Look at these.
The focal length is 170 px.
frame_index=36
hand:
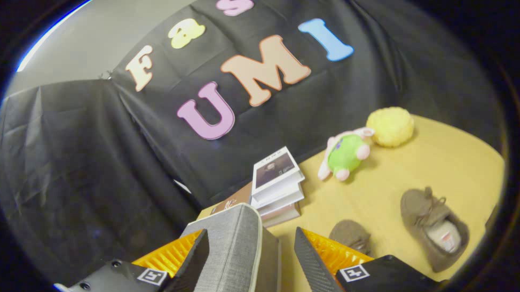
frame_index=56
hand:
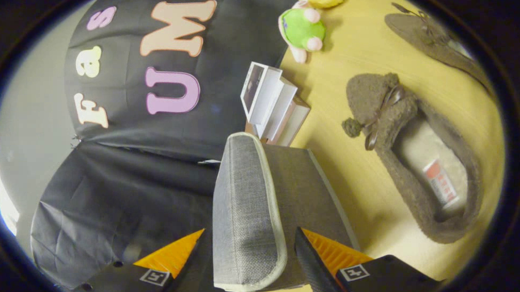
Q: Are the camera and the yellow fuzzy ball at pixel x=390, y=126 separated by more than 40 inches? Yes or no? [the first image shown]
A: No
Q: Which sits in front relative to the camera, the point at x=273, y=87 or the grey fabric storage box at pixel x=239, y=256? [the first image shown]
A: The grey fabric storage box at pixel x=239, y=256
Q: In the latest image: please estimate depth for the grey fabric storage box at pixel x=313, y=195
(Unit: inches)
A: 9.5 inches
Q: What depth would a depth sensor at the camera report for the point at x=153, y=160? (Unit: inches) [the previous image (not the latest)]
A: 37.5 inches
